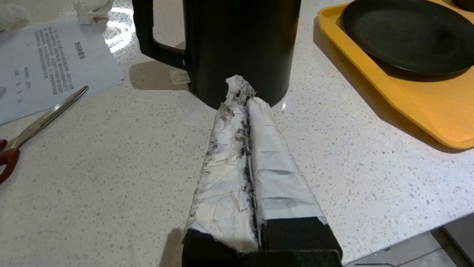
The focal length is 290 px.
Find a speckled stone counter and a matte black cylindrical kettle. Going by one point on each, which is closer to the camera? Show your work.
Speckled stone counter: at (108, 183), depth ≈ 31.9 cm
Matte black cylindrical kettle: at (243, 25), depth ≈ 28.6 cm
Depths: 28.6 < 31.9
Closer: matte black cylindrical kettle
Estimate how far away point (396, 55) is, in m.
0.427
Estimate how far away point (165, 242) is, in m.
0.280
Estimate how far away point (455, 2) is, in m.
0.513
